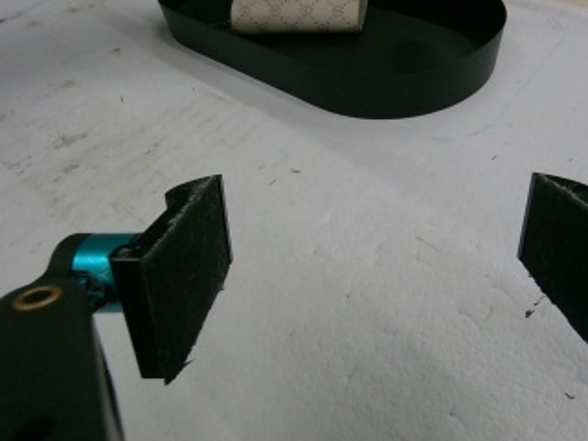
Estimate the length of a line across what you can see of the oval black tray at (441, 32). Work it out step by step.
Physical size ≈ 19.5 cm
Edge pixels: (215, 58), (495, 58)
Size in pixels = 495 - 215 = 280 px
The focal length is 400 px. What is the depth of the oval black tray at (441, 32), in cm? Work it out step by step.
Depth = focal length × physical size / size in pixels = 400 × 19.5 / 280 = 27.9 cm
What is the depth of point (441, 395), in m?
0.138
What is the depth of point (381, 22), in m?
0.315
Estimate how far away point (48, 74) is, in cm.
31.3
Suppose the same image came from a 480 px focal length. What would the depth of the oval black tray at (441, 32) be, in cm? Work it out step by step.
Depth = focal length × physical size / size in pixels = 480 × 19.5 / 280 = 33.4 cm
